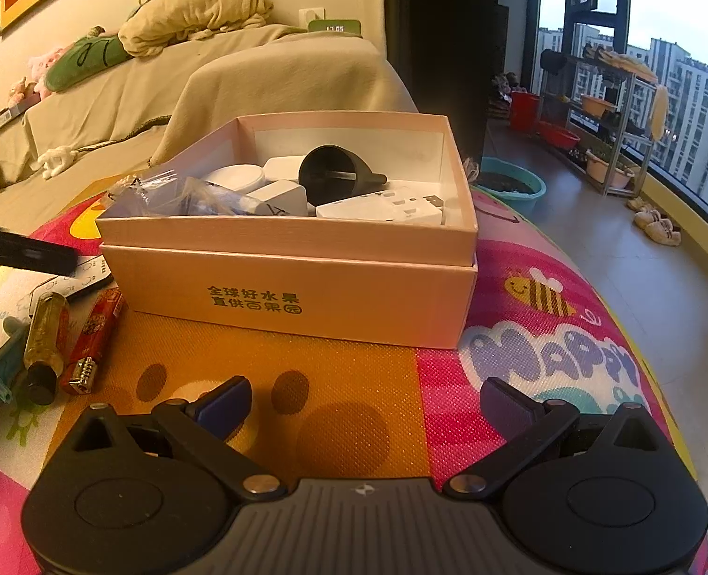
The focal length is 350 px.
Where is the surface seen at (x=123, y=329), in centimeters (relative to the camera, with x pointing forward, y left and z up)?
(18.2, 14.3, -2.5)

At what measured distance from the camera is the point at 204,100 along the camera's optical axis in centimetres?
37.4

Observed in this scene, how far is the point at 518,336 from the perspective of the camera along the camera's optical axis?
6.71 inches

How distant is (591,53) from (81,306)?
96.39 inches

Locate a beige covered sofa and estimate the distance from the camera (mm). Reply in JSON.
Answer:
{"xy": [218, 90], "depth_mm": 369}

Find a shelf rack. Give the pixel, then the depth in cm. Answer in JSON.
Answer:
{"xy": [625, 107], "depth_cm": 125.0}

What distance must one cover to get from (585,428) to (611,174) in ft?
6.85

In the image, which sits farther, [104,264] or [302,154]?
[302,154]

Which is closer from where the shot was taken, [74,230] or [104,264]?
[104,264]

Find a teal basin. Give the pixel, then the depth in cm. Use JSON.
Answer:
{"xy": [514, 183], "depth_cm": 131.8}

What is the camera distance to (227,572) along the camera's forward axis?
0.105 ft

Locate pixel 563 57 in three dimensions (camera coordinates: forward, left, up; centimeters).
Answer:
(168.5, -141.1, 159.4)

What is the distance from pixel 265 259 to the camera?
145 mm

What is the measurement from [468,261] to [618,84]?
2.49m

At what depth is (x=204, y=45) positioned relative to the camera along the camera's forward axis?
2.551 ft

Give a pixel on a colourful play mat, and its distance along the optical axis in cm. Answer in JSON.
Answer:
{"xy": [523, 282], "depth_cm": 20.6}

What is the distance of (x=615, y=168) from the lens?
1474 mm

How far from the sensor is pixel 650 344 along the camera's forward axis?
0.81m

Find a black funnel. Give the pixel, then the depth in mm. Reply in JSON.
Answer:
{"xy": [331, 171], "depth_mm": 249}

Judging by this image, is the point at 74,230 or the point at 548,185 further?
the point at 548,185

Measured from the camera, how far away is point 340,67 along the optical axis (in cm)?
35.6

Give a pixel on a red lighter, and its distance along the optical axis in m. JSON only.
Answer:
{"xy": [94, 338], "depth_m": 0.163}

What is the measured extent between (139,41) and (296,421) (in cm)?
116.3
